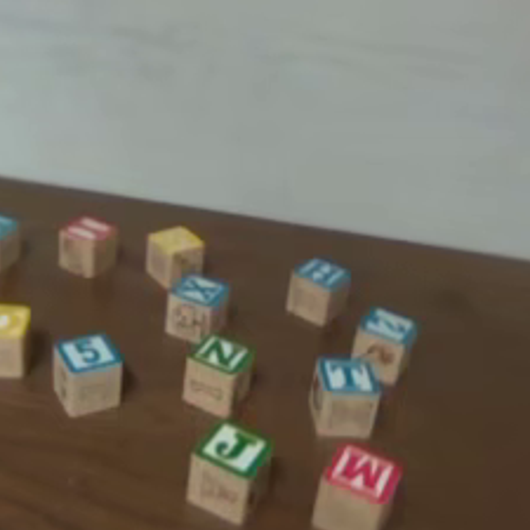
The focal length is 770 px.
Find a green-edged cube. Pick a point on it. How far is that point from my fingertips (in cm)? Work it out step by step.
Where the fingertips would meet: pixel (172, 488), depth ≈ 9.5 cm
Green-edged cube: pixel (232, 458), depth ≈ 35.8 cm
Forward = object depth - fingertip depth = 35.8 - 9.5 = 26.3 cm
Right of the fingertips ≈ 2.8 cm
Down from the fingertips ≈ 8.2 cm
Total distance = sqrt(forward^2 + right^2 + down^2) = sqrt(26.3^2 + 2.8^2 + 8.2^2) = 27.7 cm
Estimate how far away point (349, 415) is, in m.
0.411
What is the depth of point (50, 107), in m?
0.647
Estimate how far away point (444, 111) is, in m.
0.584
